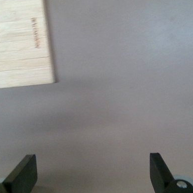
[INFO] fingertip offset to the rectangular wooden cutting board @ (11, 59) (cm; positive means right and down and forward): (-20.8, -8.7, 29.6)
